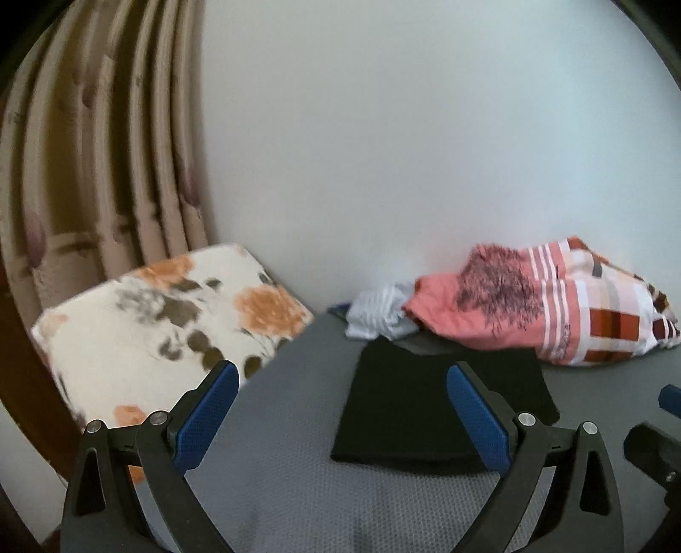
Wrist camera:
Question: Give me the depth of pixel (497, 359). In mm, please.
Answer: 341

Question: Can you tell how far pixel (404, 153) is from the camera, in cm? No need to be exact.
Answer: 50

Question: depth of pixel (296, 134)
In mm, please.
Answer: 579

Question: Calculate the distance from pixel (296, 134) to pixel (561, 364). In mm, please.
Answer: 774

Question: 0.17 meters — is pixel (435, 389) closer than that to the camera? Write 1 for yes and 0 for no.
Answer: 0

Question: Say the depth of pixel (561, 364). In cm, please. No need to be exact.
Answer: 34

